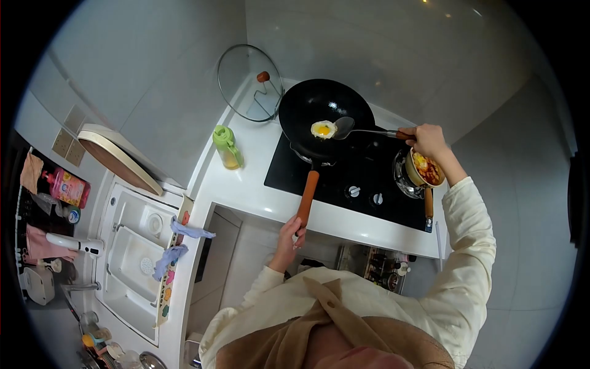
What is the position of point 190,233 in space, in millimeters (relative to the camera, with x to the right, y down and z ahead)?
(-320, 109, 513)

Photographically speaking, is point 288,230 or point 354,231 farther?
point 354,231

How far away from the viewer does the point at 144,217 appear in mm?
709

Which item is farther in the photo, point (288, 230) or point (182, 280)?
point (182, 280)

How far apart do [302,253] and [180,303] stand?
0.97m

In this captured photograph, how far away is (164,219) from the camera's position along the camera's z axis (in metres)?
0.74

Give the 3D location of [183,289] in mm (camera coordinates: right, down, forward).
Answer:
(-371, 305, 495)

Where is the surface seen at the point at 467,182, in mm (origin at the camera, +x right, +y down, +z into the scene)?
(338, -31, 251)

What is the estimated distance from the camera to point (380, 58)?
2.217 ft

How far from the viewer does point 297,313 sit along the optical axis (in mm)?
256

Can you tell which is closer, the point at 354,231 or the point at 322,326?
the point at 322,326

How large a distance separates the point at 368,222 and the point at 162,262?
2.246 ft

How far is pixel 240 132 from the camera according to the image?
0.69 m

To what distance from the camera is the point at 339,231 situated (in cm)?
62.1

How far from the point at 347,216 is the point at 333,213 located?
2.03 inches

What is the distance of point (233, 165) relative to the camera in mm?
606

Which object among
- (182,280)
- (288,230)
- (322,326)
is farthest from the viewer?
(182,280)

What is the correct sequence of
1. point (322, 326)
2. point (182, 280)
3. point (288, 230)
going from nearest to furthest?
1. point (322, 326)
2. point (288, 230)
3. point (182, 280)

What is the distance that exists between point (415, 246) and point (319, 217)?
0.43 m

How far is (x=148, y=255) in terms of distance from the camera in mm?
629

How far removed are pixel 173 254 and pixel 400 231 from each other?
2.578ft

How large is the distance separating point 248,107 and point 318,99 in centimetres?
29.9

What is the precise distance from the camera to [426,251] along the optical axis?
0.64 m
